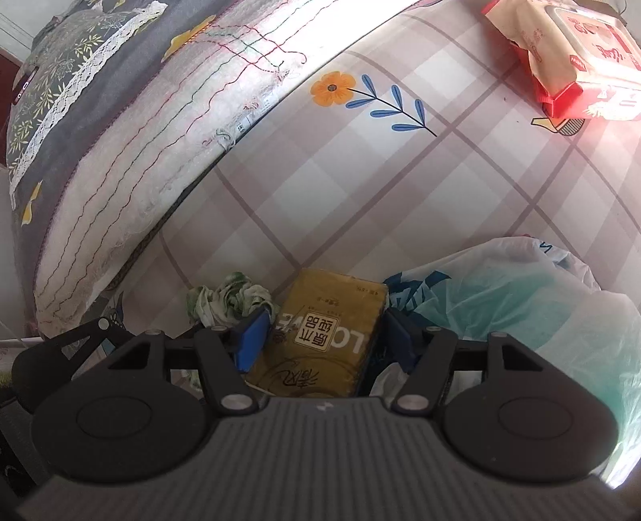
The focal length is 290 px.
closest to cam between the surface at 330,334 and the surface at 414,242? the surface at 330,334
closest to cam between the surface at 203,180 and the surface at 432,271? the surface at 432,271
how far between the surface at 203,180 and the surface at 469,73 22.4 cm
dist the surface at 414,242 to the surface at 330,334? 9.0 cm
